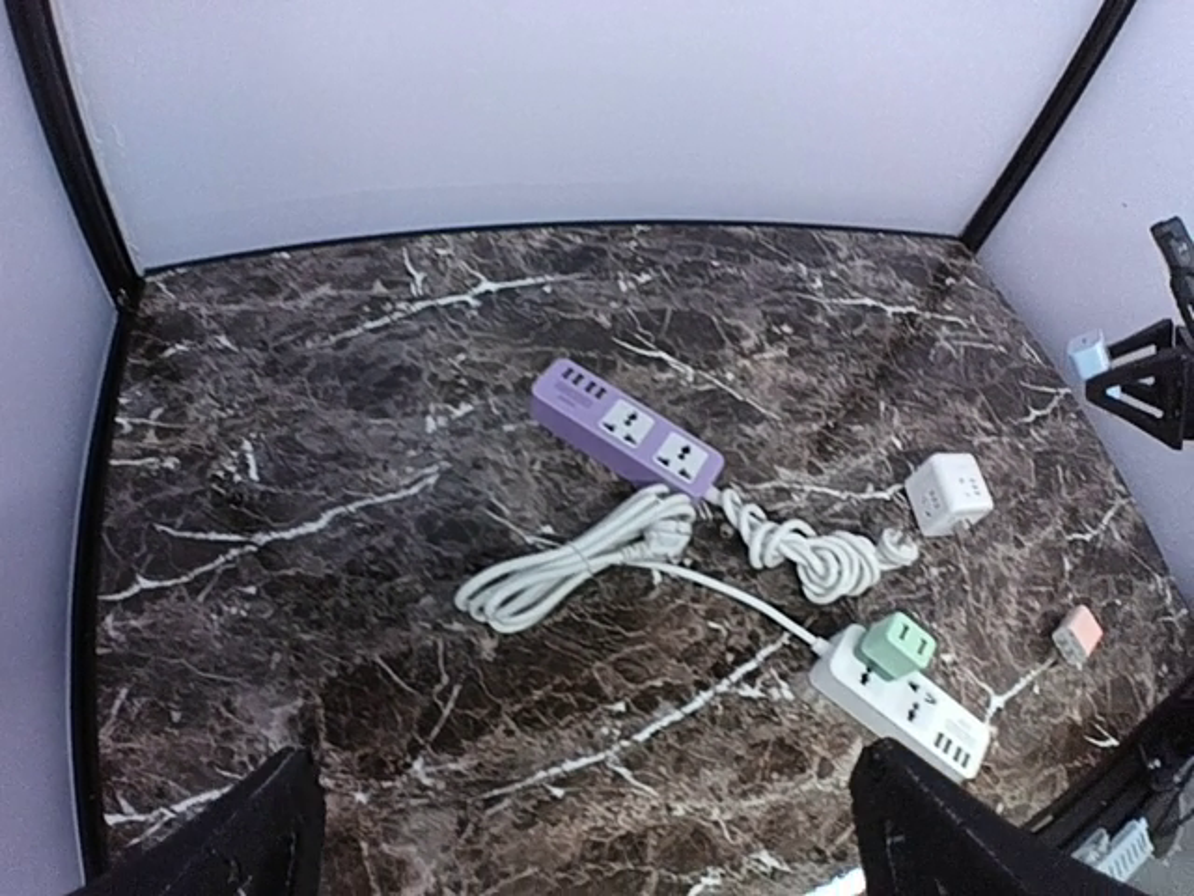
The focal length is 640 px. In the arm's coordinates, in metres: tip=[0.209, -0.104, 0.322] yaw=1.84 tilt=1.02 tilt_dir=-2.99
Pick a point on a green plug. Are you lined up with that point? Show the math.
Green plug: pixel (898, 648)
Where the gripper would land if it went straight down: (497, 819)
Error right in the picture ≈ 0.257 m
Error up in the picture ≈ 0.095 m
Picture right, in the arm's axes = (cos(yaw), sin(yaw)) = (cos(1.84), sin(1.84)) = (-0.266, 0.964)
Picture up, in the arm's axes = (-sin(yaw), cos(yaw)) = (-0.964, -0.266)
Move = error right × picture right + error up × picture up = 0.257 × (-0.266, 0.964) + 0.095 × (-0.964, -0.266) = (-0.160, 0.222) m
New position = tip + move = (0.209, -0.104) + (-0.160, 0.222) = (0.049, 0.118) m
Distance to move = √((-0.160)² + 0.222²) = 0.274 m
Lined up (within 0.02 m)? 0.274 ≥ 0.02, so no
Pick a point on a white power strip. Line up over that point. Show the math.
White power strip: pixel (909, 710)
Where the gripper would land if it went straight down: (497, 819)
Error right in the picture ≈ 0.292 m
Error up in the picture ≈ 0.058 m
Picture right, in the arm's axes = (cos(yaw), sin(yaw)) = (cos(1.84), sin(1.84)) = (-0.266, 0.964)
Picture up, in the arm's axes = (-sin(yaw), cos(yaw)) = (-0.964, -0.266)
Move = error right × picture right + error up × picture up = 0.292 × (-0.266, 0.964) + 0.058 × (-0.964, -0.266) = (-0.134, 0.266) m
New position = tip + move = (0.209, -0.104) + (-0.134, 0.266) = (0.075, 0.162) m
Distance to move = √((-0.134)² + 0.266²) = 0.298 m
Lined up before moving (within 0.02 m)? 0.298 ≥ 0.02, so no
